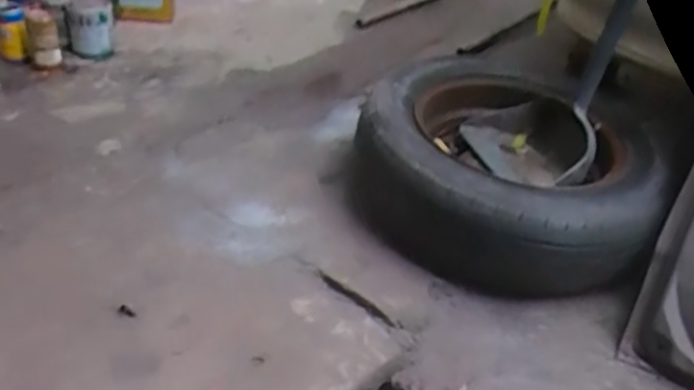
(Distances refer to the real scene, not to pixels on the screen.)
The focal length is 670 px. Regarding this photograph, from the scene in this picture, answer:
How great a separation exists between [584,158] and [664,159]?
136 mm

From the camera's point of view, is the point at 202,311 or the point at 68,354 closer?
the point at 68,354

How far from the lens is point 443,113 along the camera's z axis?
138.9 centimetres

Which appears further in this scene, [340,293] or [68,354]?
[340,293]

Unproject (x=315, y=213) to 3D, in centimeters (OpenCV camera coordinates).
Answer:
(-5.7, 3.4, 123.0)

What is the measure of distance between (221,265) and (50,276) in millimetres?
271

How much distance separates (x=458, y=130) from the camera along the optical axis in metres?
1.44

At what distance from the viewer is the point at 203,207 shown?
1.23 metres

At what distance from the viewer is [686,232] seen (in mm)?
1064

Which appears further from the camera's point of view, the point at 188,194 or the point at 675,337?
the point at 188,194

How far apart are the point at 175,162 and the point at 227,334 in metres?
0.44

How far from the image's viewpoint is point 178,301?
1025mm

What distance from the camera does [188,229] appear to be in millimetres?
1190

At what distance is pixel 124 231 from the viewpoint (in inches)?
46.15

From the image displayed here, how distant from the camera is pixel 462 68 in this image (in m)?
1.42

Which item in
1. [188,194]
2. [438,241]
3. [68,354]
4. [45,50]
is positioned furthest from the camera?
[45,50]

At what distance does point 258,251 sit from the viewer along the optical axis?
3.716 feet

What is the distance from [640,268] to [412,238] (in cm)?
38.4

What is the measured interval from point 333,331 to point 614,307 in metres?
0.49

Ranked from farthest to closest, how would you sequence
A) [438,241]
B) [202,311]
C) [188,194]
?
[188,194] → [438,241] → [202,311]

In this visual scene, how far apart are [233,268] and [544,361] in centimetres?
52.1

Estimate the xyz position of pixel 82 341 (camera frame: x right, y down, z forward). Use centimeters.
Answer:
(-36.7, 20.3, 93.4)

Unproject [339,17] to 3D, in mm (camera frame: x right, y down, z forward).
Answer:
(-22, -537, 2042)
